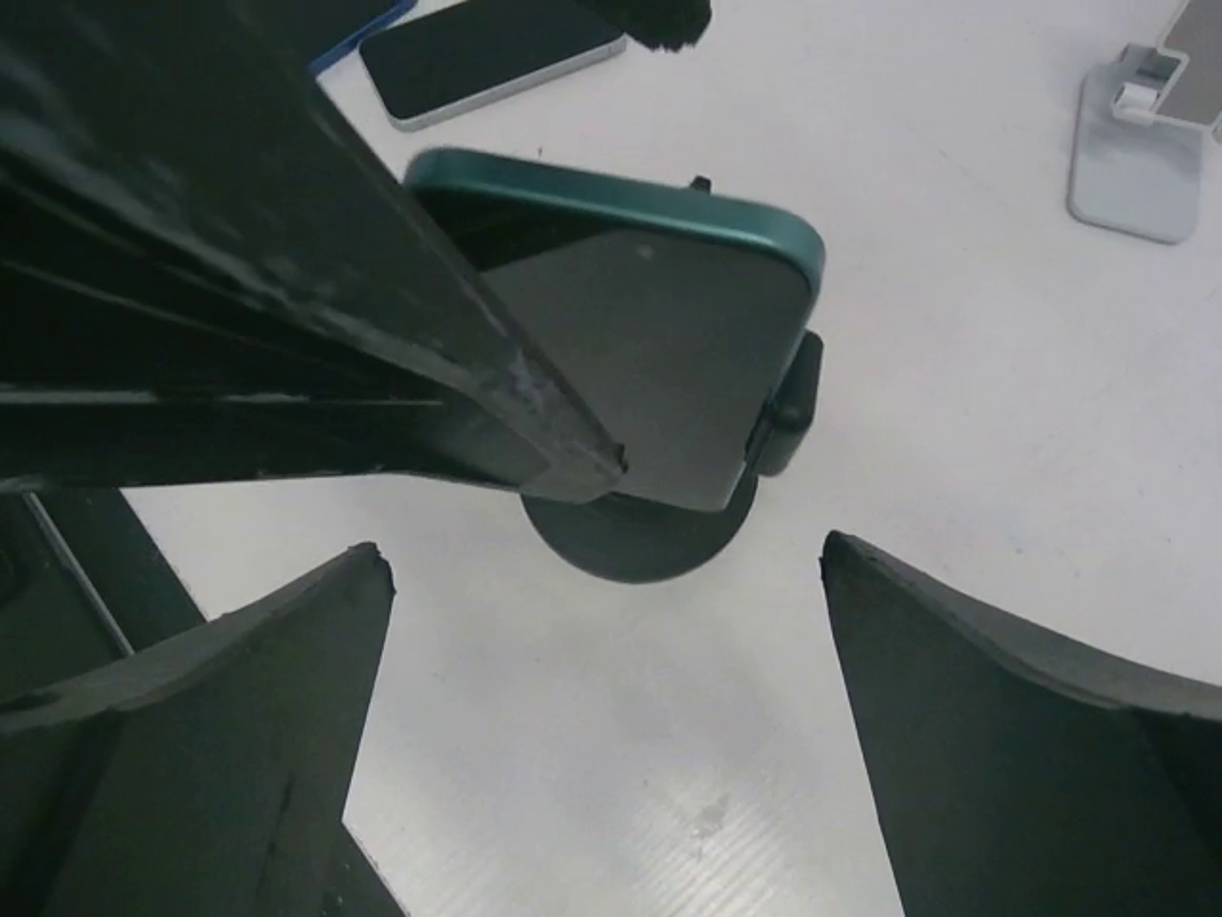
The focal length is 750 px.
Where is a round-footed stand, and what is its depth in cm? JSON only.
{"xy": [625, 539], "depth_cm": 32.6}
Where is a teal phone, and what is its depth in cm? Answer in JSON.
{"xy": [669, 297], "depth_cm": 12.9}
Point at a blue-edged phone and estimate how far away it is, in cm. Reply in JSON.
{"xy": [325, 29], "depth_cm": 42.2}
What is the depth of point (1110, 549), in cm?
34.1
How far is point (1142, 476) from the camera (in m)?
0.353
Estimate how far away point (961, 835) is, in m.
0.092
